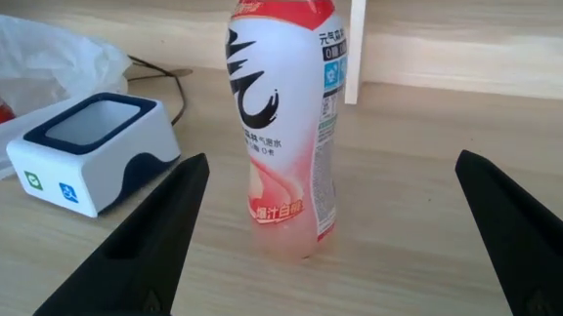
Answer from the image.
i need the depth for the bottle The camera is 0.167 metres from the bottle.
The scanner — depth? Close to 0.257 metres.
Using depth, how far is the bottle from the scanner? roughly 0.190 metres
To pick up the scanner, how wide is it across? Somewhere near 0.145 metres.
